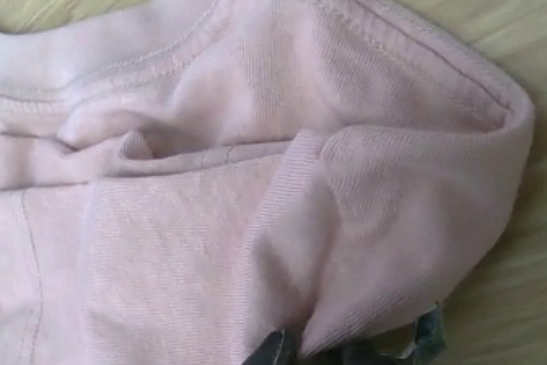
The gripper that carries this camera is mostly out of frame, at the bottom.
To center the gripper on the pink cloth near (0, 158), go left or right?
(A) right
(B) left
B
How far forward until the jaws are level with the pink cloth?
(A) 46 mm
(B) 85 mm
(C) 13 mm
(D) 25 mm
B
